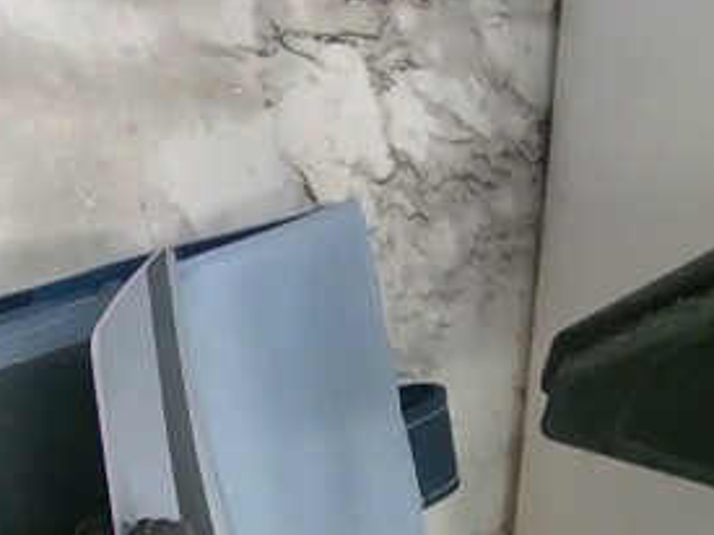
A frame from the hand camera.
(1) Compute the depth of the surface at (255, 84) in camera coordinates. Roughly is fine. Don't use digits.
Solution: twenty-two centimetres
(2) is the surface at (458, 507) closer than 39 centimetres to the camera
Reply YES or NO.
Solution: YES
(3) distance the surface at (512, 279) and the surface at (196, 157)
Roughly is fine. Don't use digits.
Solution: fourteen centimetres
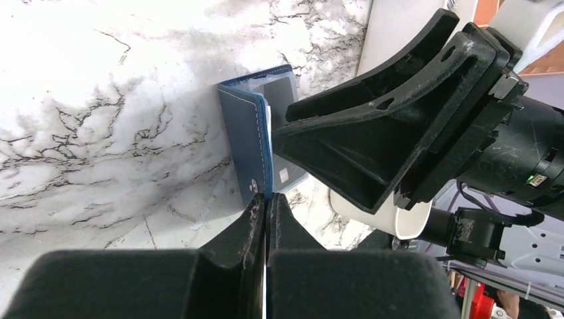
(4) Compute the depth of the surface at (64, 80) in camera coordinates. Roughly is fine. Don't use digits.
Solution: fourteen centimetres
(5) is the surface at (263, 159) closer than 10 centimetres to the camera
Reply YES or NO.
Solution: NO
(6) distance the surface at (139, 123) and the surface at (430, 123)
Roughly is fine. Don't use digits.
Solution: fifteen centimetres
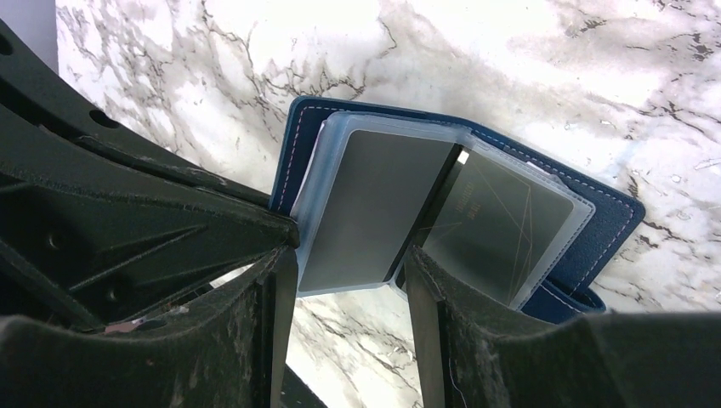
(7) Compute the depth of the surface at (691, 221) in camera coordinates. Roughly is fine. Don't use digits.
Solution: thirteen centimetres
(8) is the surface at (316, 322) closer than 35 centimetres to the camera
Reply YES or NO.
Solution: YES
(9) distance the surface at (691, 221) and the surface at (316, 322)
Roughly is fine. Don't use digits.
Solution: twenty-two centimetres
